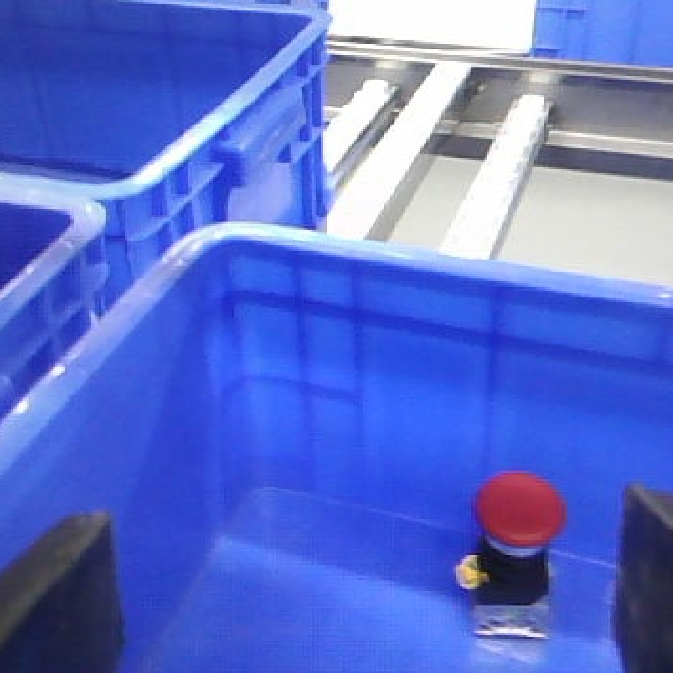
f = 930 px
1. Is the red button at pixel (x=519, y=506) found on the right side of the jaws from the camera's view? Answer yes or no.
yes
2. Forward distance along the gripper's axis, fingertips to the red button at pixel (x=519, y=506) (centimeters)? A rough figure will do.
24 cm
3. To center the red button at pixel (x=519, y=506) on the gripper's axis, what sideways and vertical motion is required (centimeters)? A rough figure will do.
7 cm right; 14 cm down
